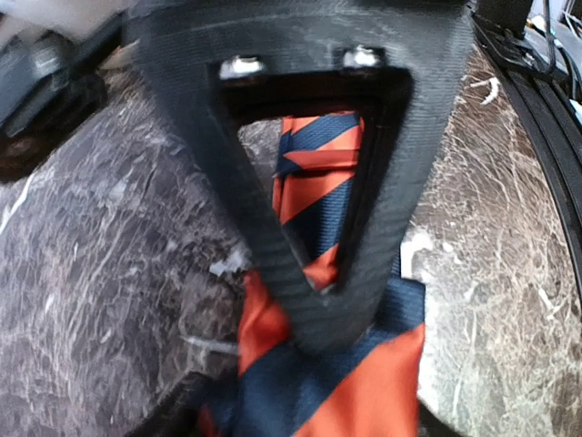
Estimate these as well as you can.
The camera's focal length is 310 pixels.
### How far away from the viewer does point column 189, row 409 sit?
2.9 in

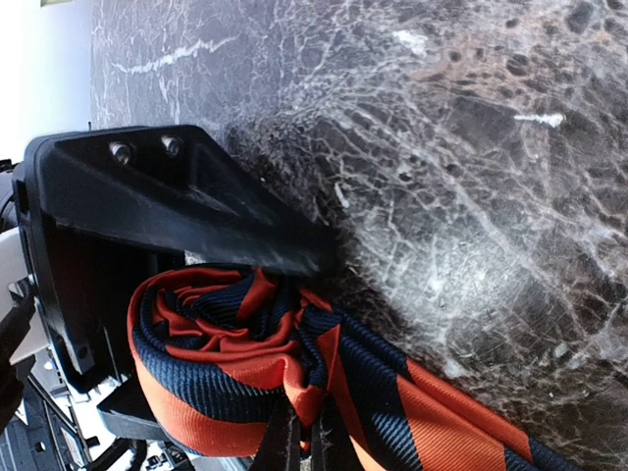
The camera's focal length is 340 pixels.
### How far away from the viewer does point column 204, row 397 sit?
3.0 in

